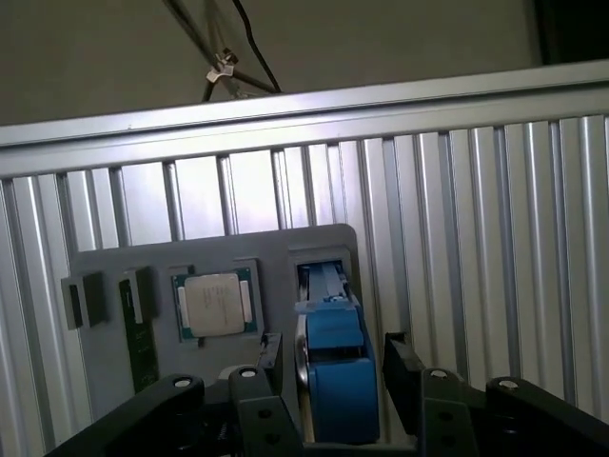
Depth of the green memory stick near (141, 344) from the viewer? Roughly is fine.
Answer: Approx. 260 millimetres.
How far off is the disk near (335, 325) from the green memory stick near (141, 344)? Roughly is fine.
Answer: Approx. 182 millimetres.
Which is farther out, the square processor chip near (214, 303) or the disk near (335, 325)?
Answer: The square processor chip.
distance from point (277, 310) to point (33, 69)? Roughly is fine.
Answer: Approx. 1244 millimetres.
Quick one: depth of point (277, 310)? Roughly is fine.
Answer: Approx. 269 millimetres.
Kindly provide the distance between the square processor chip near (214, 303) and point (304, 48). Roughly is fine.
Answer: Approx. 990 millimetres.
